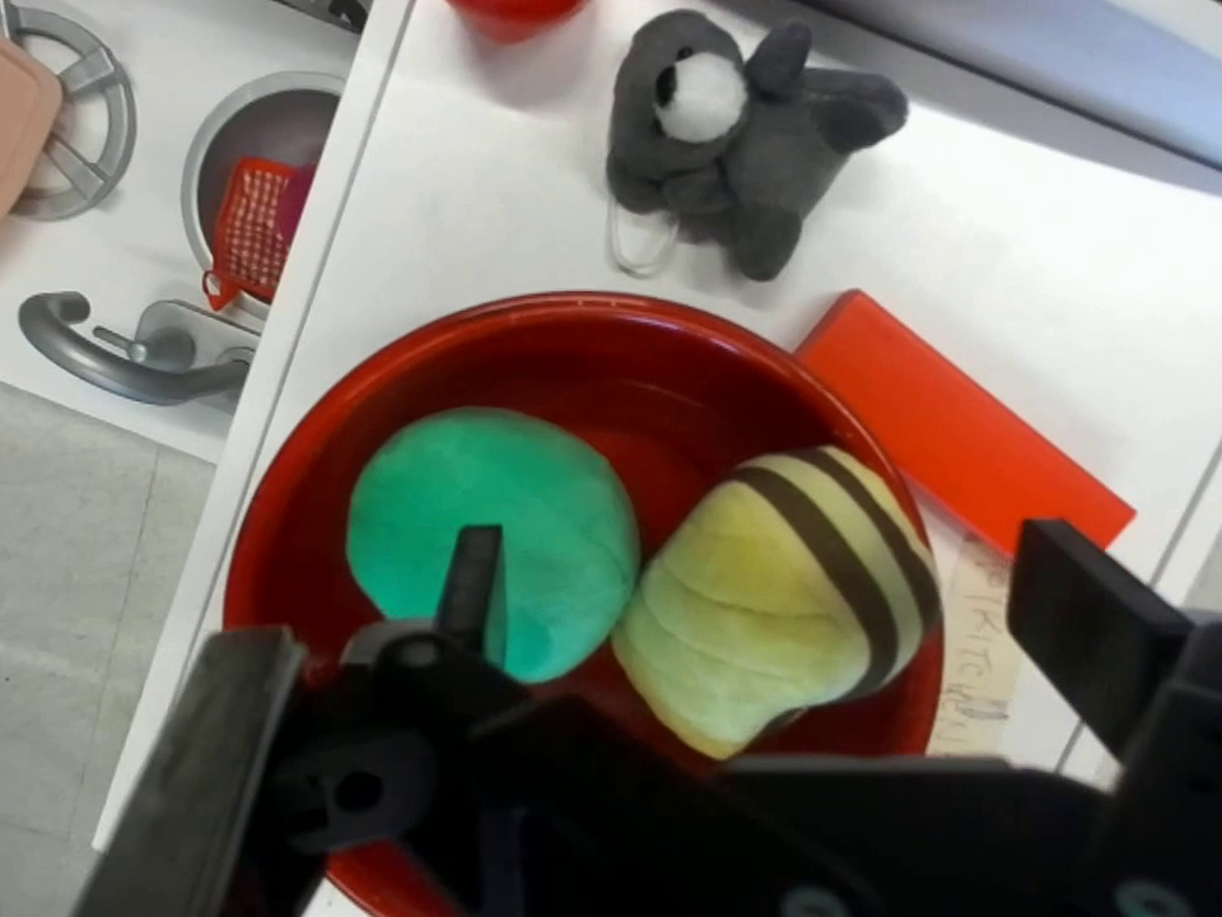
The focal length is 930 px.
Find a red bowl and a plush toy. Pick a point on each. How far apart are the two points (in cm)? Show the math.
Red bowl: pixel (643, 373), depth ≈ 22.8 cm
Plush toy: pixel (733, 142), depth ≈ 21.5 cm
Difference across the image ≈ 5.6 cm
Depth difference = 22.8 - 21.5 = 1.3 cm
Distance = √(difference across the image² + depth difference²) = √(5.6² + 1.3²) = 5.7 cm
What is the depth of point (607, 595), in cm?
20.2
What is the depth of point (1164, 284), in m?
0.24
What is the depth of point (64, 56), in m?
0.60
